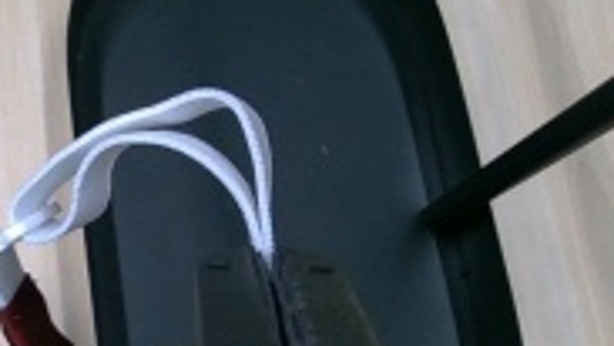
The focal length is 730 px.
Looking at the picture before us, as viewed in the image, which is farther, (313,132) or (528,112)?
(528,112)

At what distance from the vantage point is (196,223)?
29.3cm

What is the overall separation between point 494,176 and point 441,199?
0.044 meters

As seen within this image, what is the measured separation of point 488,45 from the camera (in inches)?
14.10

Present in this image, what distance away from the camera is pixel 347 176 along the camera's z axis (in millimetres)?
315

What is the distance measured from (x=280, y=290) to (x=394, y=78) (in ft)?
0.819

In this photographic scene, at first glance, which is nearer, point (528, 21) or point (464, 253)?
point (464, 253)

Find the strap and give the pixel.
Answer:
(189, 146)

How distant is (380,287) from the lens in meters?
0.303

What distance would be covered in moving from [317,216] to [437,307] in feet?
0.203

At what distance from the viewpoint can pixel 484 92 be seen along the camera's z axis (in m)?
0.350

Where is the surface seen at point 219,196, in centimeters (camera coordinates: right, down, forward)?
(-3.6, 1.0, 29.9)

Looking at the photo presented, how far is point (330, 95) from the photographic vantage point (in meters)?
0.325

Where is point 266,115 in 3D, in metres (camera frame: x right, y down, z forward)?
(-0.018, -0.024, 0.315)

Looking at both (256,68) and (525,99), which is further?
(525,99)

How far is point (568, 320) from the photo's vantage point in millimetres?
322

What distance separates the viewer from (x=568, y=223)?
0.337 m

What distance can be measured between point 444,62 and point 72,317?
183 mm
